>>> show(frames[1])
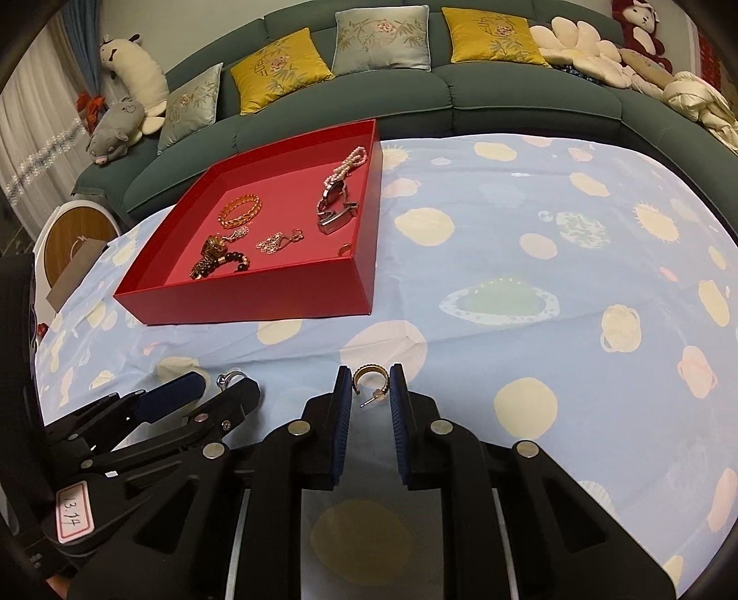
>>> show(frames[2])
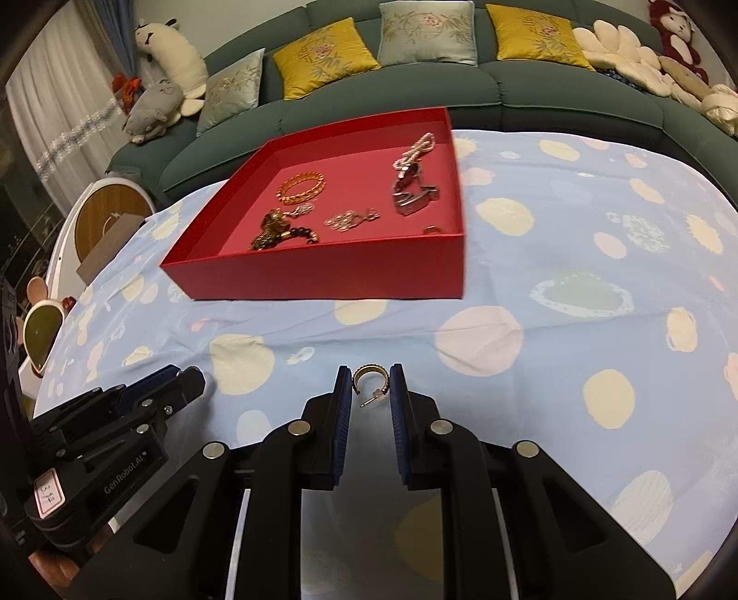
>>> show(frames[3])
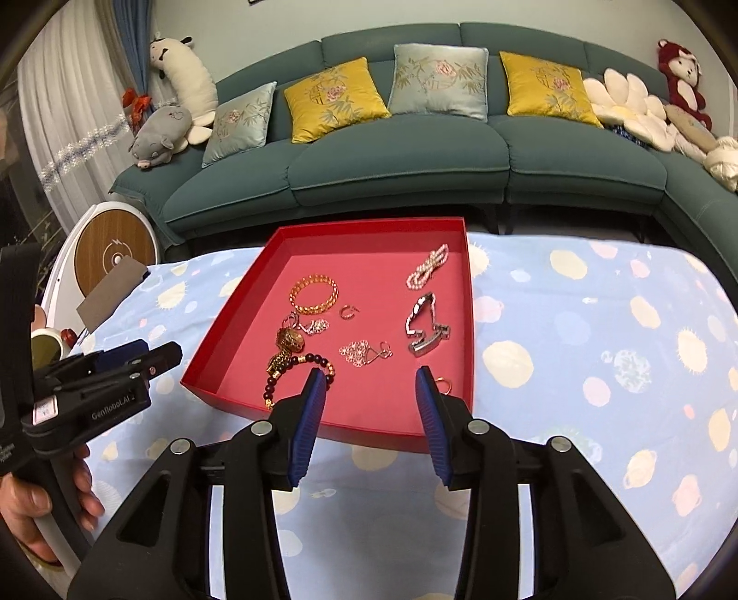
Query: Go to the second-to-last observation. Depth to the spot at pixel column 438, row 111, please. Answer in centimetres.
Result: 26.6 centimetres.
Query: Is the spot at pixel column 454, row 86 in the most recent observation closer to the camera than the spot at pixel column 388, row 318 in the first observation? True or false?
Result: False.
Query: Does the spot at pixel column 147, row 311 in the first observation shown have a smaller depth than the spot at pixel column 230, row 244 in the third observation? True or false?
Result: True.
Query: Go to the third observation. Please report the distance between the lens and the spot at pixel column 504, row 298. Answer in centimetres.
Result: 26.8 centimetres.
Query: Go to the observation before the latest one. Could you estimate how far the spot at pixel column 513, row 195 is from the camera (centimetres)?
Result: 21.0 centimetres.
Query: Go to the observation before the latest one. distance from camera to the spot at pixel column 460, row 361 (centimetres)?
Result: 13.9 centimetres.
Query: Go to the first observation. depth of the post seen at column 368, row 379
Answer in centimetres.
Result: 14.9 centimetres.
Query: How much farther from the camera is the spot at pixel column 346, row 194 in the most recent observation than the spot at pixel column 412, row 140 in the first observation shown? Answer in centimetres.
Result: 52.1 centimetres.
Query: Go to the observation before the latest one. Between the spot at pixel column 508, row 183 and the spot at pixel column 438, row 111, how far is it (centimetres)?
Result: 12.7 centimetres.
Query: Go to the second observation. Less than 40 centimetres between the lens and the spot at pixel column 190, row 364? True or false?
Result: True.
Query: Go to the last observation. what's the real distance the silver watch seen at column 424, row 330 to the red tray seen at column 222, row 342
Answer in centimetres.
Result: 20.4 centimetres.
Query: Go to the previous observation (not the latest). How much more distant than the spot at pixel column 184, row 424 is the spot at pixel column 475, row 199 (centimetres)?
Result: 6.4 centimetres.
